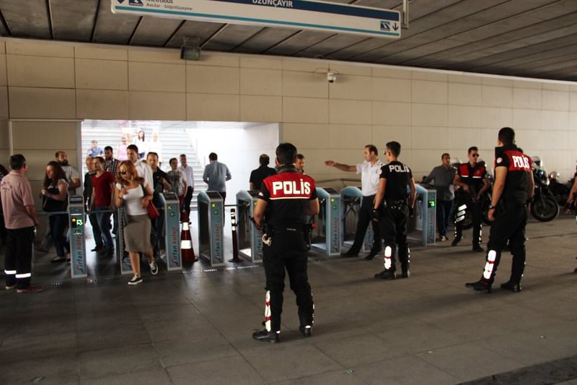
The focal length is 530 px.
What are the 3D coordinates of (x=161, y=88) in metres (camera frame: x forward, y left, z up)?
(10.09, 2.39, 1.96)

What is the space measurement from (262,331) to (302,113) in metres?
7.19

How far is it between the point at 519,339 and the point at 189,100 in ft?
24.7

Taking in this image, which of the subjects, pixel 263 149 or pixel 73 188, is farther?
pixel 263 149

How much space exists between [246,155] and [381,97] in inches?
140

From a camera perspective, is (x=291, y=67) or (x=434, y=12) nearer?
(x=434, y=12)

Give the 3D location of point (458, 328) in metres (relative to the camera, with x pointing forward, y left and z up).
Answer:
(5.02, -1.59, -1.27)

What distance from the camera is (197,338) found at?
482 centimetres

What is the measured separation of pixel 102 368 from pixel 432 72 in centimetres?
1056

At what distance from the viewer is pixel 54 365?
4227 millimetres

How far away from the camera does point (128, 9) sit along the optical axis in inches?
197

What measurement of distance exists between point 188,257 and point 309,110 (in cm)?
461

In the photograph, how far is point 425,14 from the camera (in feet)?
26.4

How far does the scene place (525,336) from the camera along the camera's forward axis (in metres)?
4.78

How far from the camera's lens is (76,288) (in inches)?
264

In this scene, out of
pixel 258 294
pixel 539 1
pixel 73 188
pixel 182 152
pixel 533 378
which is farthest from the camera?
pixel 182 152

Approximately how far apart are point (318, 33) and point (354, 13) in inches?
138

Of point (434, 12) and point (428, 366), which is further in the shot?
point (434, 12)

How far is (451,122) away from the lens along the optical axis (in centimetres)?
1295

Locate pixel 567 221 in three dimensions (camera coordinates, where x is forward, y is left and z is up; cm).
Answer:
(1233, -644, -67)

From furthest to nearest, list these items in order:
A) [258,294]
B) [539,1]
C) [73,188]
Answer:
[73,188] → [539,1] → [258,294]

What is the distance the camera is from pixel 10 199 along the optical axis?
20.7 feet

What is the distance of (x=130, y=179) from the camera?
681 cm
